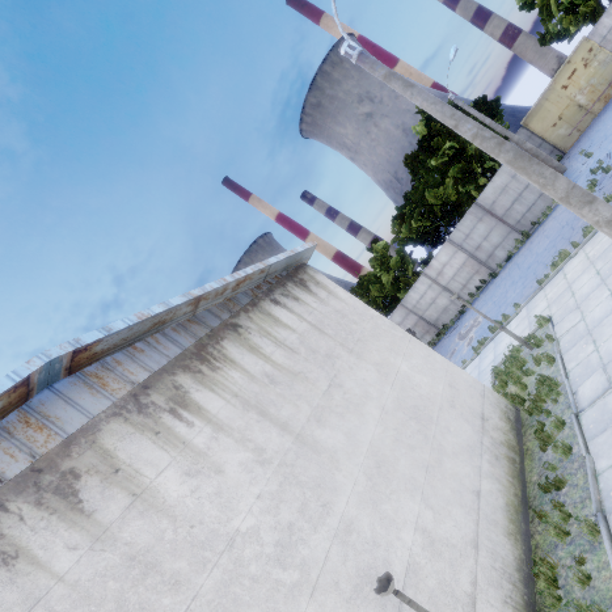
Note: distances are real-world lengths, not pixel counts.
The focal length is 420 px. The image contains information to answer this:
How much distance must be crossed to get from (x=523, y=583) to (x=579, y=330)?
768 centimetres

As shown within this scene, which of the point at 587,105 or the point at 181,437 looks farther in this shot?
the point at 587,105

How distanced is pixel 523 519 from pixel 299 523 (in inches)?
216

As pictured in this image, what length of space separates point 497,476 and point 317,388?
476 cm

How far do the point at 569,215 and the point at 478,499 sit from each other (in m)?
17.1

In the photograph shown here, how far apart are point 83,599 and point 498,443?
31.1 ft

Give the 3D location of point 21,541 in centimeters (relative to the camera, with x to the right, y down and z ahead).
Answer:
(-324, 271, 471)

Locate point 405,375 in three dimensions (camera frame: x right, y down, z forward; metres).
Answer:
(2.65, 1.87, 10.85)

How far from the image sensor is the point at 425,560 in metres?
6.74

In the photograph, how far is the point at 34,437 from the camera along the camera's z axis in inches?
224

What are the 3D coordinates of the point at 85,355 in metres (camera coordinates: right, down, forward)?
(-3.44, 0.81, 6.68)

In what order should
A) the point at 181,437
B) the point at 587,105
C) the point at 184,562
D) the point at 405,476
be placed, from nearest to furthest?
the point at 184,562
the point at 181,437
the point at 405,476
the point at 587,105

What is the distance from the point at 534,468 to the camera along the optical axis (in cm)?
968

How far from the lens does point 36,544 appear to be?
4.74m

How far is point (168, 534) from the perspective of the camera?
17.7 feet

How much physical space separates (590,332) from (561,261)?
6.29 metres

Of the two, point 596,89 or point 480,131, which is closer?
point 480,131

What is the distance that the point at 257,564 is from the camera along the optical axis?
18.3 ft

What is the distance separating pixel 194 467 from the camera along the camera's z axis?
6315 mm

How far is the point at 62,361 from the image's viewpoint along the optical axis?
627 cm

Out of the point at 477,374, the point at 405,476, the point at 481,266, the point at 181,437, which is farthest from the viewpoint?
the point at 481,266

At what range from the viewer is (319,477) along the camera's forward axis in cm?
714

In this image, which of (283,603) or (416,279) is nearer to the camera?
(283,603)
